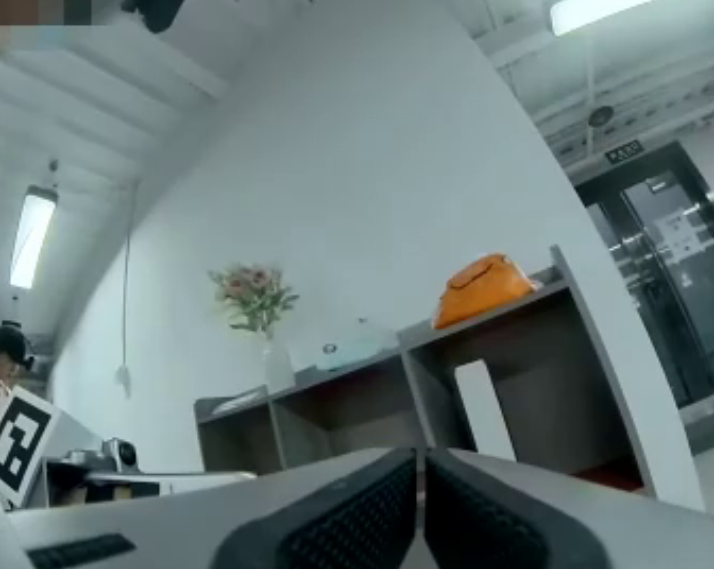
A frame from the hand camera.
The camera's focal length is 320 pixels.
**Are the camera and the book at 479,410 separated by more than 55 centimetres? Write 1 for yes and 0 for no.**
0

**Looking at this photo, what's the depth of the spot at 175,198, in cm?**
About 151.2 centimetres.

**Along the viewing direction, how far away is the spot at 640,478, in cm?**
Roughly 25.3 centimetres.

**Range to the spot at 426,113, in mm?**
The camera is 709 millimetres from the spot at 426,113.

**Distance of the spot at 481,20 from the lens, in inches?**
The spot at 481,20 sits about 55.1 inches away.

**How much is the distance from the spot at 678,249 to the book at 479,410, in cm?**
~320.3 centimetres

